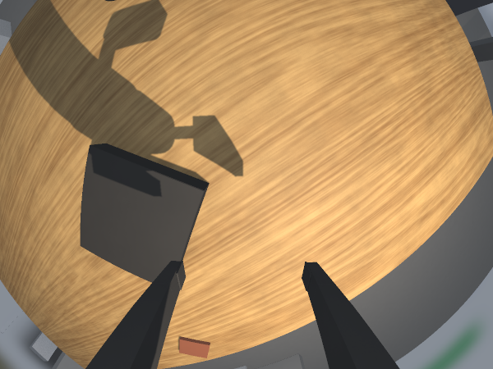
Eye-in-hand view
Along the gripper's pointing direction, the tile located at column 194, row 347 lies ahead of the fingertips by 107 mm.
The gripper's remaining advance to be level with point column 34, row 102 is 133 mm.
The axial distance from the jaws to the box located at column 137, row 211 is 90 mm.
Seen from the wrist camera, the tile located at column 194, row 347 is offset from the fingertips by 101 mm left.
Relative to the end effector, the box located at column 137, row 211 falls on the left.
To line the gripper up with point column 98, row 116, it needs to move 201 mm left.
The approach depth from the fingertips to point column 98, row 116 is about 133 mm.
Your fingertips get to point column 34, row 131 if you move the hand 373 mm left, 131 mm up and 130 mm forward.
